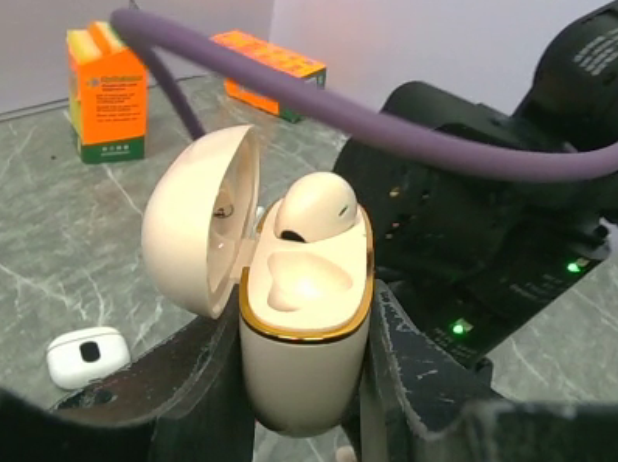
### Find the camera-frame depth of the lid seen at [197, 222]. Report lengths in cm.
~9 centimetres

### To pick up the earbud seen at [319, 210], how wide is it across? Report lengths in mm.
~15 millimetres

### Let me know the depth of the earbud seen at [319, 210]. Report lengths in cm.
~12 centimetres

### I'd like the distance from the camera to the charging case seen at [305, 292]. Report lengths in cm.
~10 centimetres

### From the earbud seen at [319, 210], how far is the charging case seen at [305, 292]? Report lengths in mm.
~18 millimetres

